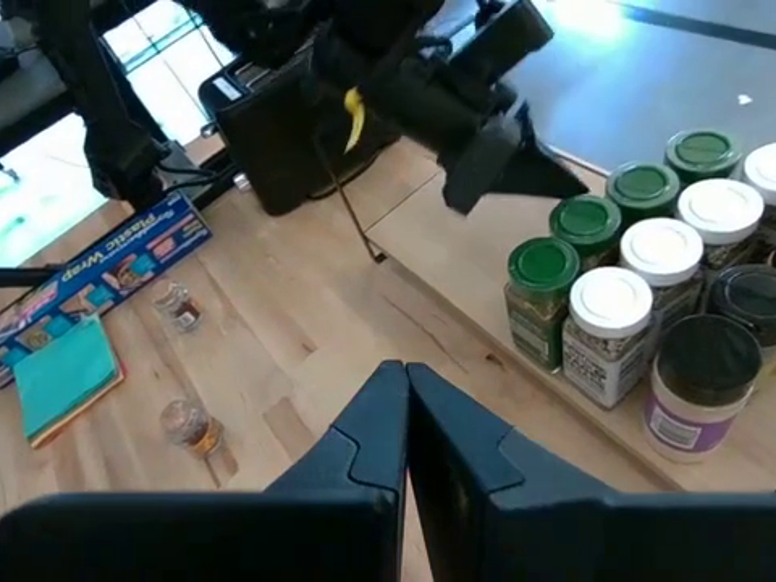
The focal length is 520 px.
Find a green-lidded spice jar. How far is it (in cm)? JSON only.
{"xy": [584, 215], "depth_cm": 35.2}
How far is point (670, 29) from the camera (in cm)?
189.9
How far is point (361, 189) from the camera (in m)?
0.68
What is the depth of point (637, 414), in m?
0.37
